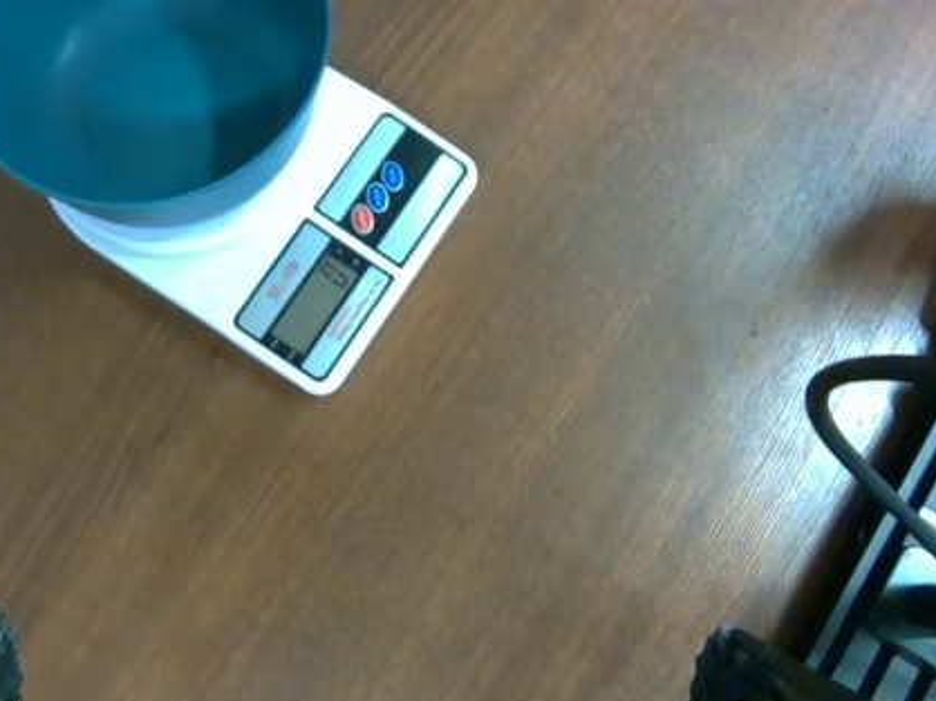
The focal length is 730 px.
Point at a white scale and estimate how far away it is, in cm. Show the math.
Position in the image: (289, 272)
Opposite edges: (188, 310), (345, 76)
Apparent size = √((345 - 188)² + (310 - 76)²) = 282 px
Actual size ≈ 15.3 cm
Depth = focal length × actual size / apparent size = 730 × 15.3 / 282 = 39.6 cm
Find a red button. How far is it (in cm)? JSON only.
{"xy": [363, 222], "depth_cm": 38.2}
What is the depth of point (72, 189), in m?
0.351
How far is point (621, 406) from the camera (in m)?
0.383
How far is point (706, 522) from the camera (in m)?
0.372
